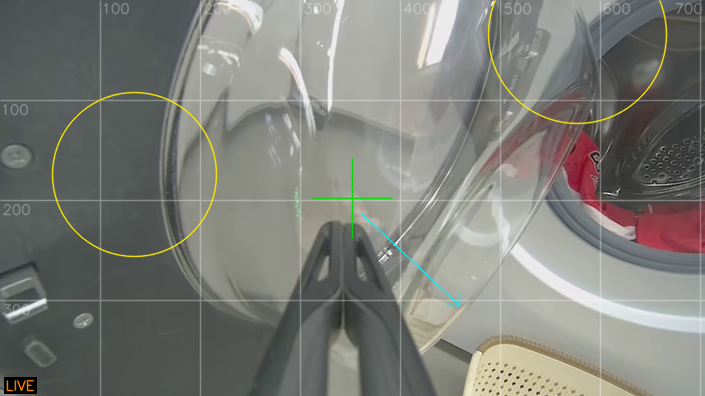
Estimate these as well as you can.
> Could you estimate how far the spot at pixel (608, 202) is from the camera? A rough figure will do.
446 mm.
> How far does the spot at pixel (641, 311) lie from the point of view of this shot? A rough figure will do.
442 mm.
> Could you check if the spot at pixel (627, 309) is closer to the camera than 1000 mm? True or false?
True.
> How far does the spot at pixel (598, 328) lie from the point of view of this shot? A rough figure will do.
460 mm.
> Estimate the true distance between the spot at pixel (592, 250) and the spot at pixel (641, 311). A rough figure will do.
105 mm.
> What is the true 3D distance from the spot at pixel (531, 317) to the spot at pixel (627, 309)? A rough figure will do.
111 mm.
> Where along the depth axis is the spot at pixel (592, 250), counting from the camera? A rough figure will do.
431 mm.
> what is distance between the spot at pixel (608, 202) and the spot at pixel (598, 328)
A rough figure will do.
160 mm.
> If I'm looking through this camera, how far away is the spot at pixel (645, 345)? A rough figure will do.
445 mm.
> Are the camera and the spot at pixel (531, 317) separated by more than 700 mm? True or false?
False.
